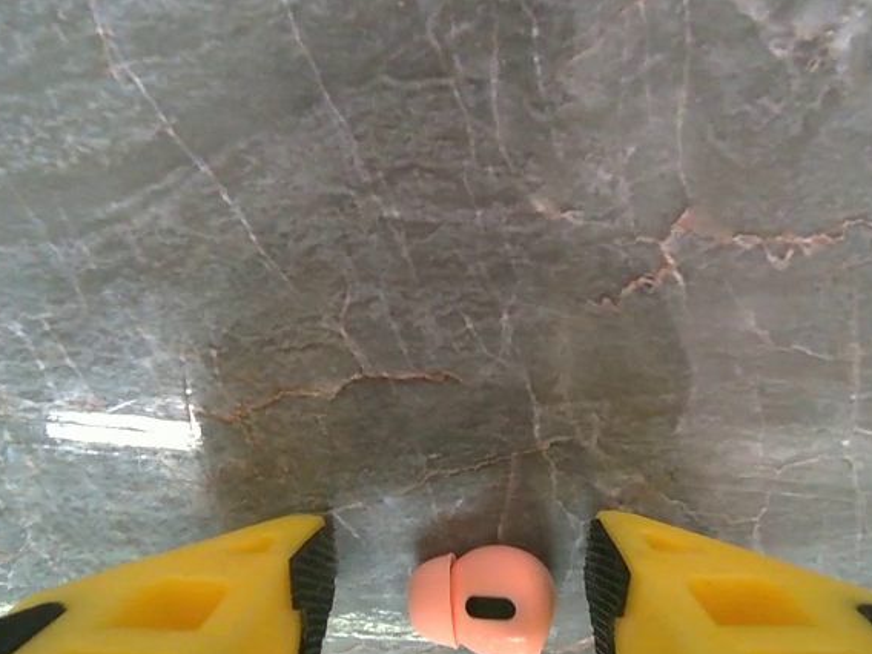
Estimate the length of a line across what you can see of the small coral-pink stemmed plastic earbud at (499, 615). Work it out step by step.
Real size: about 2.1 cm
Edges: (410, 615), (551, 615)
Size in pixels = 551 - 410 = 141 px
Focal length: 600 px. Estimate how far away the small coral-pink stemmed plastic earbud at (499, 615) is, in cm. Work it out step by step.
Distance from the camera = focal length * real size / size in pixels = 600 * 2.1 / 141 = 8.9 cm
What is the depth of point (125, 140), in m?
0.070
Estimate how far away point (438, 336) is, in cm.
8.1
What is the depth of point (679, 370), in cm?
8.4
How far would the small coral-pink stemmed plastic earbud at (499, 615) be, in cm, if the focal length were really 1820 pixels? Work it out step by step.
Distance from the camera = focal length * real size / size in pixels = 1820 * 2.1 / 141 = 27.1 cm
